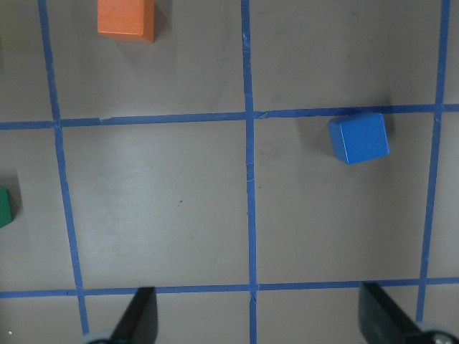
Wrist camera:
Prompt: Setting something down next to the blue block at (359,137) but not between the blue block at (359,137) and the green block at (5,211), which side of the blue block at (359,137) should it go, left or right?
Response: right

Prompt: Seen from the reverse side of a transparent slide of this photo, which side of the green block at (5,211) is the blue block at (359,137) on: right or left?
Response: left

